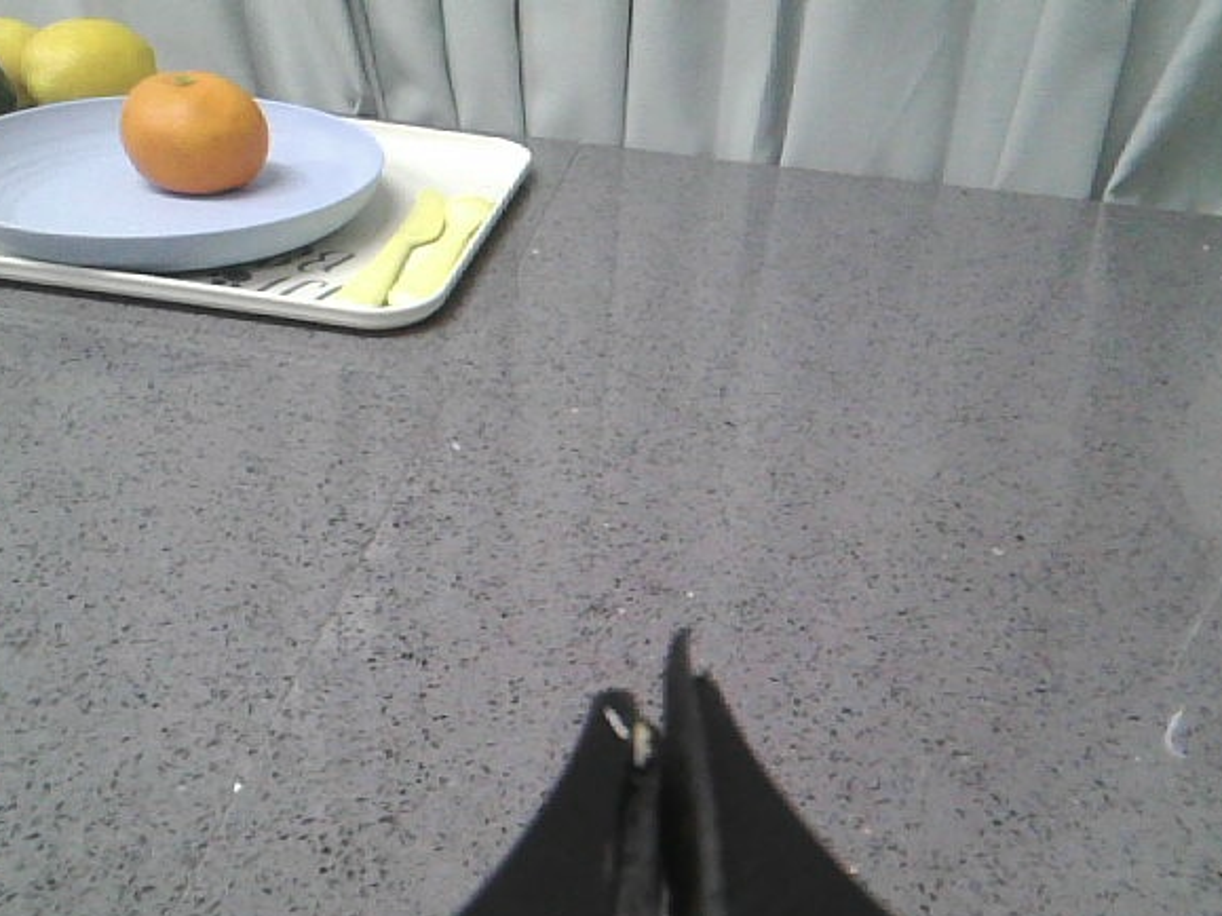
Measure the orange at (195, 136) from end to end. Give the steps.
Real size ≈ 6.3 cm
Opposite edges: (195, 72), (195, 193)
Size in pixels = 193 - 72 = 121 px
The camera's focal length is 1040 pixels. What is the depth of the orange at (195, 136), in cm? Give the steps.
Distance from the camera = focal length · real size / size in pixels = 1040 · 6.3 / 121 = 54.1 cm
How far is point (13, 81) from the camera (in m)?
0.642
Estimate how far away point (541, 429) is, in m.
0.431
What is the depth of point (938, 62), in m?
0.691
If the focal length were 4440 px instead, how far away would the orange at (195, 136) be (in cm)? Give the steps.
Distance from the camera = focal length · real size / size in pixels = 4440 · 6.3 / 121 = 231.2 cm
